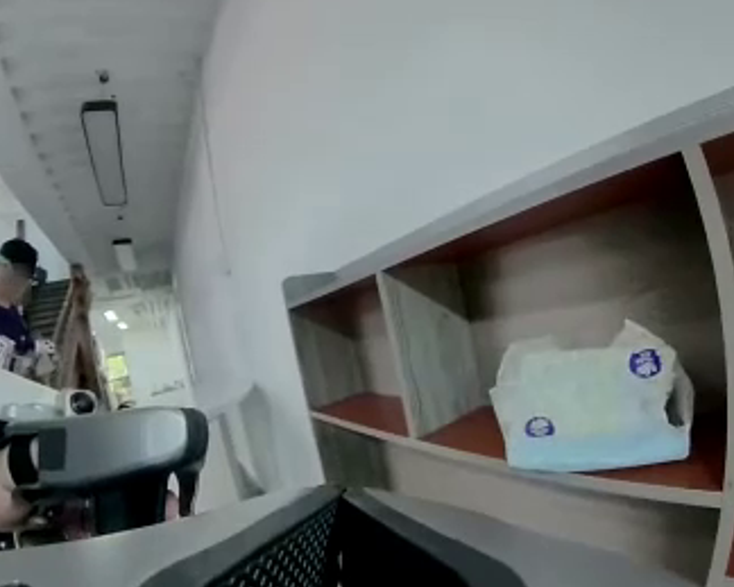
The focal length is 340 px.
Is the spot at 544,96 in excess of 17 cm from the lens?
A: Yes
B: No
A
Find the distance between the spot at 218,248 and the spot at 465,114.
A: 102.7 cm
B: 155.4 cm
B
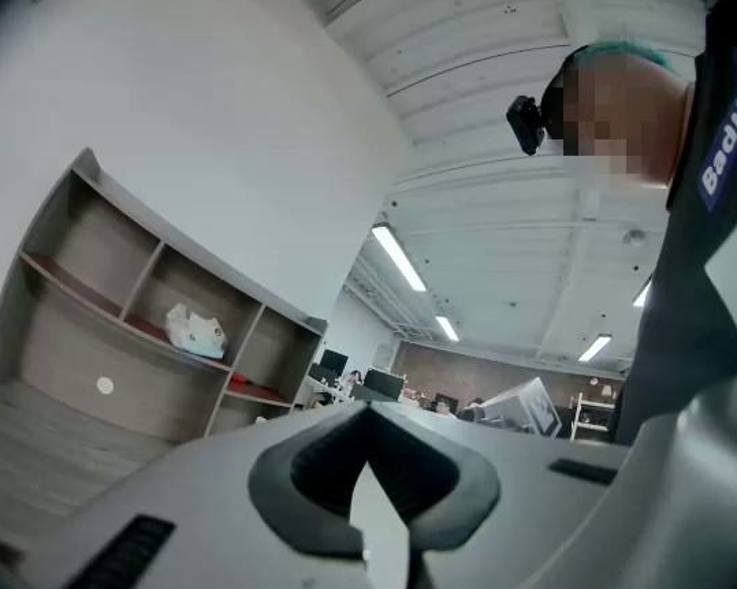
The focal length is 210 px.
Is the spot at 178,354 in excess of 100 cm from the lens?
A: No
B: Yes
A
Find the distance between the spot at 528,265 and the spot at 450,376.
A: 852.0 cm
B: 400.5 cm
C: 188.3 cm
B
